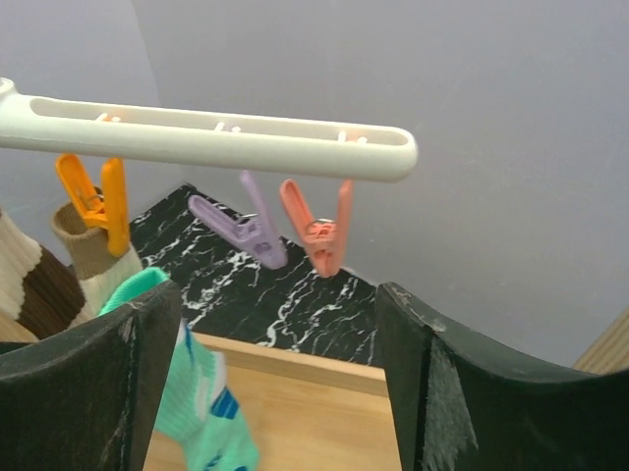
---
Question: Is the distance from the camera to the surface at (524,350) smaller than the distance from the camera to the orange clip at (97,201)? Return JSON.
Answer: {"estimate": false}

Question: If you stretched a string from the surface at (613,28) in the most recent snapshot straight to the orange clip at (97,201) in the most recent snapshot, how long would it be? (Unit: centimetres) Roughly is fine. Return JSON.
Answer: {"estimate_cm": 41}

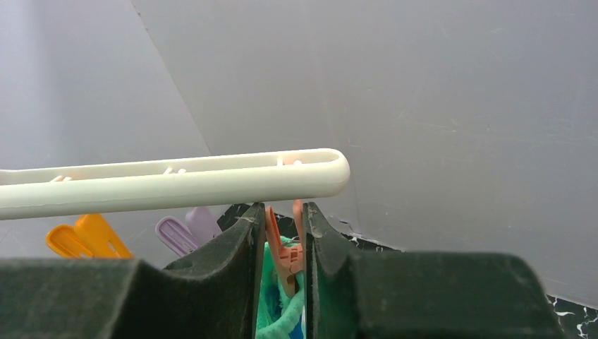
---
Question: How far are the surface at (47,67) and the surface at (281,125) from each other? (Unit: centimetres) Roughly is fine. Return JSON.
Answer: {"estimate_cm": 41}

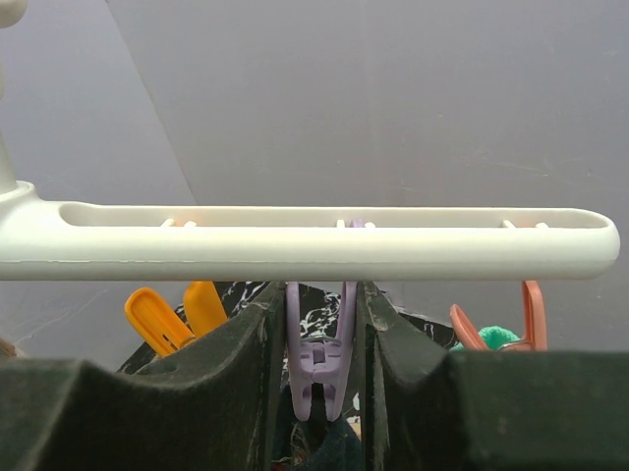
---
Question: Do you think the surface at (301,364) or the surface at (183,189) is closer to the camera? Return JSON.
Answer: {"estimate": "surface at (301,364)"}

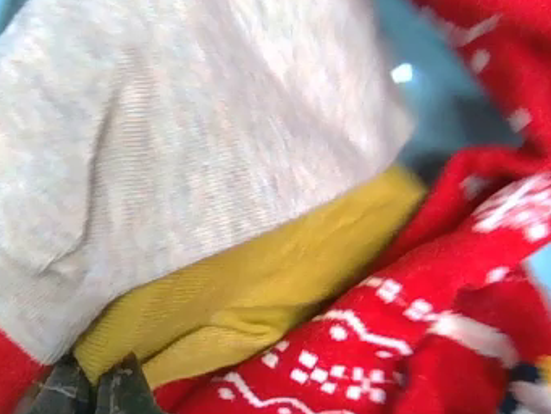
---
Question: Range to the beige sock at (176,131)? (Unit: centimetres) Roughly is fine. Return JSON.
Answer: {"estimate_cm": 13}

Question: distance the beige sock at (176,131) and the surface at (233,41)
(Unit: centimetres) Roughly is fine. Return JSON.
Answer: {"estimate_cm": 2}

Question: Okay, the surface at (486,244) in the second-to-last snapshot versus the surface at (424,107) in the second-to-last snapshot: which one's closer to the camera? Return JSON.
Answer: {"estimate": "surface at (486,244) in the second-to-last snapshot"}

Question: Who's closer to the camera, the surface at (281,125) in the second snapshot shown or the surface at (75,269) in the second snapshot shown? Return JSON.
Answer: {"estimate": "surface at (75,269) in the second snapshot shown"}

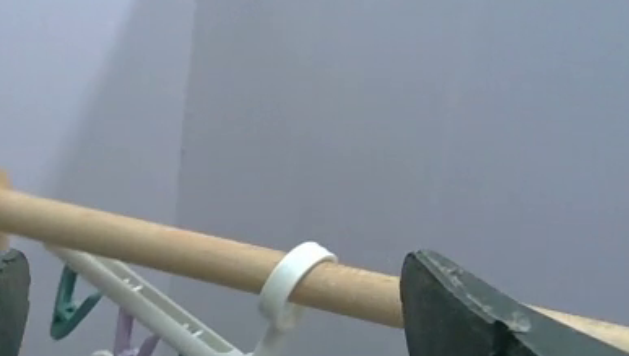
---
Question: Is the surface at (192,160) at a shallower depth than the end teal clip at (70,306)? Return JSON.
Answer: {"estimate": false}

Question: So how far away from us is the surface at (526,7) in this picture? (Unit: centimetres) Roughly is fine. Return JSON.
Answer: {"estimate_cm": 71}

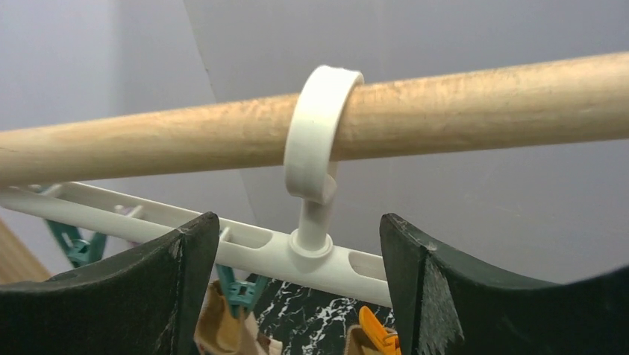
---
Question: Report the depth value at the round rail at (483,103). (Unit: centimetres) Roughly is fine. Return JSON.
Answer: {"estimate_cm": 10}

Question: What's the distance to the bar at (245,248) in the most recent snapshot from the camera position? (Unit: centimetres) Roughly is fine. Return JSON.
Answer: {"estimate_cm": 16}

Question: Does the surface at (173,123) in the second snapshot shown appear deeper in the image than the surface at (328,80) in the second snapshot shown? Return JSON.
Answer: {"estimate": true}

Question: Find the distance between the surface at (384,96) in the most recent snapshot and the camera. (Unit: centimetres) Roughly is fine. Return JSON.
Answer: {"estimate_cm": 11}

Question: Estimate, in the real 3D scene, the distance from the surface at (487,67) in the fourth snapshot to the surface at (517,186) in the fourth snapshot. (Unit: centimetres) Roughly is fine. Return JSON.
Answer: {"estimate_cm": 3}

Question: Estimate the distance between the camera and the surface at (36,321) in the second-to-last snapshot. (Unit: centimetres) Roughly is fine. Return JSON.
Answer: {"estimate_cm": 86}

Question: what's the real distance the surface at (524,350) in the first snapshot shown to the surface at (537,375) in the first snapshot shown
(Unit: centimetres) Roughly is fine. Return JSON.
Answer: {"estimate_cm": 61}

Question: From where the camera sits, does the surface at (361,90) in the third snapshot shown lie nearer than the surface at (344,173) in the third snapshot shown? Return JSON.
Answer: {"estimate": true}

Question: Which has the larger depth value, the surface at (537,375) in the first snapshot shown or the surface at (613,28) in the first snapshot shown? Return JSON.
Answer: {"estimate": "surface at (613,28) in the first snapshot shown"}

